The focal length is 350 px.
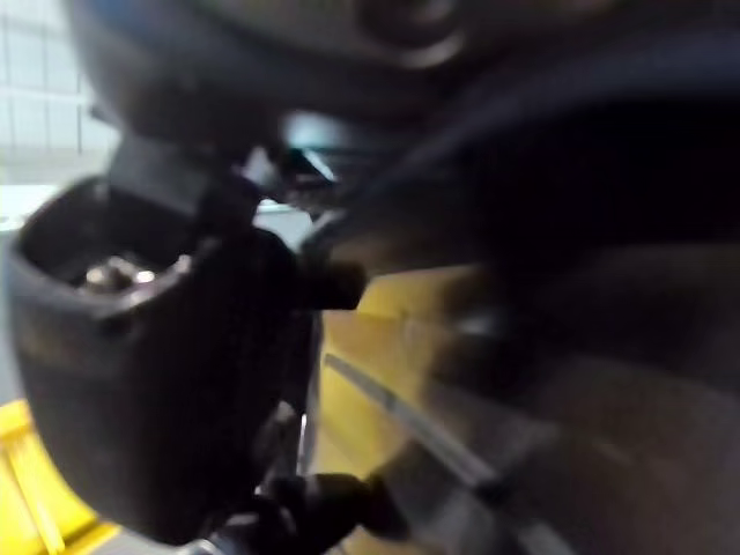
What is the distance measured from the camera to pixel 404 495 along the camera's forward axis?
131 mm

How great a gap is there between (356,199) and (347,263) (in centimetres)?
5.6

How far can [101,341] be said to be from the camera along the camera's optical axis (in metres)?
0.046

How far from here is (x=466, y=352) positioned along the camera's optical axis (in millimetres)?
72

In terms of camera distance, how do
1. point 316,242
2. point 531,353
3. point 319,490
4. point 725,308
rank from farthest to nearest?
point 316,242
point 319,490
point 531,353
point 725,308

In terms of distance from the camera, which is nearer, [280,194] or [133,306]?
[133,306]

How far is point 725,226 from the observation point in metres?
0.040

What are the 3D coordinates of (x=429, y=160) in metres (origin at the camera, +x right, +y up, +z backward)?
(0.009, 0.022, -0.060)

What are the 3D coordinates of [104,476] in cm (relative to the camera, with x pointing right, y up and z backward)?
(-4.3, -3.0, -5.5)

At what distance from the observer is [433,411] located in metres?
0.078

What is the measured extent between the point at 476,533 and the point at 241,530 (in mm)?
65

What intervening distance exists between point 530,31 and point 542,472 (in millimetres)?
67

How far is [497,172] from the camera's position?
2.21 inches

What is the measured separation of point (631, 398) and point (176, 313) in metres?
0.064

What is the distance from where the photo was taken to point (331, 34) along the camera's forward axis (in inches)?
1.81

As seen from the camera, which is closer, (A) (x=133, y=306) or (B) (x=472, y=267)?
(A) (x=133, y=306)

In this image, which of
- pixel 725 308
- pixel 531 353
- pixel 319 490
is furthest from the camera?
pixel 319 490

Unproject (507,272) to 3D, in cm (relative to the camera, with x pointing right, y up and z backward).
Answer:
(2.4, 0.2, -6.3)

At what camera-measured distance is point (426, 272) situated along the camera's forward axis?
79mm

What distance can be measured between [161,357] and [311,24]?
5.3 cm

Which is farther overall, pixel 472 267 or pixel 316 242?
pixel 316 242

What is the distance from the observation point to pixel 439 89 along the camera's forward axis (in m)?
0.051
